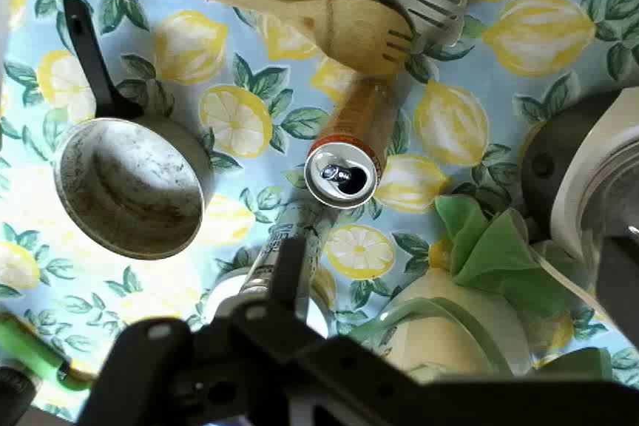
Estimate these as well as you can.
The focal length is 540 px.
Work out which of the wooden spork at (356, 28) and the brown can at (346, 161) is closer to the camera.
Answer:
brown can
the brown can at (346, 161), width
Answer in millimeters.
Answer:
49
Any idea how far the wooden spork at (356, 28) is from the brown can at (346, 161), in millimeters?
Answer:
159
